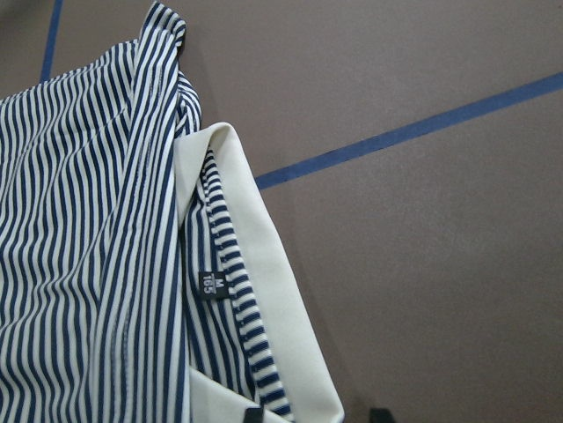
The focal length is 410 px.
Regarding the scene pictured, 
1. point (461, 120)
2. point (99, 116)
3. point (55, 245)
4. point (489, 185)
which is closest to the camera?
point (489, 185)

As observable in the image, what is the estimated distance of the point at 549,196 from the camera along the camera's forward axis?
7.40 inches

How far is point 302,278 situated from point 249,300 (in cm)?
2.9

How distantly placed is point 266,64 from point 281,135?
67mm

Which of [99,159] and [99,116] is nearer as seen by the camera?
[99,159]

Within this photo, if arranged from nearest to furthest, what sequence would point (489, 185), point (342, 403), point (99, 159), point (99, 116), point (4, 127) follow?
1. point (342, 403)
2. point (489, 185)
3. point (99, 159)
4. point (99, 116)
5. point (4, 127)

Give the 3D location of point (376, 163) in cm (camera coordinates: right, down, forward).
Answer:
(5.1, -2.5, 22.1)

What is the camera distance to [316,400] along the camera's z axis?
0.16 meters

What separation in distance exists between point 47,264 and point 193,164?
4.05 inches

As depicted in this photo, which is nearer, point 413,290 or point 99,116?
point 413,290

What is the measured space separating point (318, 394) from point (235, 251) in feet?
0.25

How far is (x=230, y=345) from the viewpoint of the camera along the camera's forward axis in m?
0.18

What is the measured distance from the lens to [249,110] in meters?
0.27

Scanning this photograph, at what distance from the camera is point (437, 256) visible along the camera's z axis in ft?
0.61

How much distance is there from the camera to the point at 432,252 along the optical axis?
0.19 m

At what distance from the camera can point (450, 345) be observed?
168 millimetres

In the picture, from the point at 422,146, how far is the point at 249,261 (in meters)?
0.11

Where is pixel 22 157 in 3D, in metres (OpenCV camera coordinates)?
(-0.185, -0.038, 0.289)

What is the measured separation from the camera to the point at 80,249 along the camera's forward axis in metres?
0.24

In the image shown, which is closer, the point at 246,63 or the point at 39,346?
the point at 39,346

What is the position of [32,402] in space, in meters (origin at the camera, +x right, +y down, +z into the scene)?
(-0.123, 0.095, 0.200)

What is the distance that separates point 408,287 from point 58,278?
0.19 m

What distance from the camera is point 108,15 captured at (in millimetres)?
377
